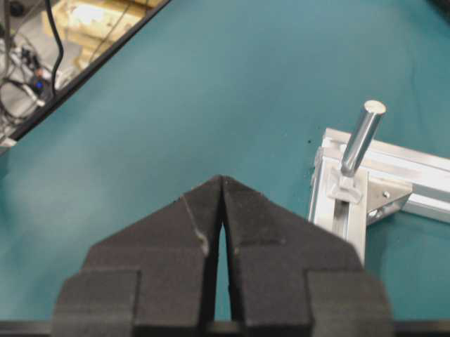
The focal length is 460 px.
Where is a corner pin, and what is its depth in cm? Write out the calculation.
Location: (362, 144)
Edge pixels: (343, 174), (378, 101)
Span in pixels = sqrt((378 - 343)**2 + (174 - 101)**2) = 81 px
Physical span ~ 4.9 cm
Depth = focal length * physical span / span in pixels = 460 * 4.9 / 81 = 27.8 cm
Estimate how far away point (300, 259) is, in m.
0.085
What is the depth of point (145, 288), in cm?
7.6
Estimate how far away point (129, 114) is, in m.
0.346
